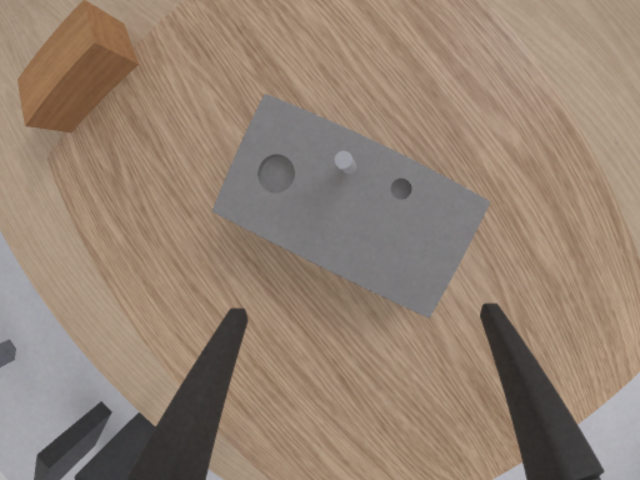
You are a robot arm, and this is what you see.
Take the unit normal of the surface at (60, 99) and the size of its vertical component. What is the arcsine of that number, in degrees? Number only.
0
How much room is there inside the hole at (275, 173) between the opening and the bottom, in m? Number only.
0.006
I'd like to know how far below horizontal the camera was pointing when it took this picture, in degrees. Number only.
78
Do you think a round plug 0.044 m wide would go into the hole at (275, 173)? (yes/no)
No
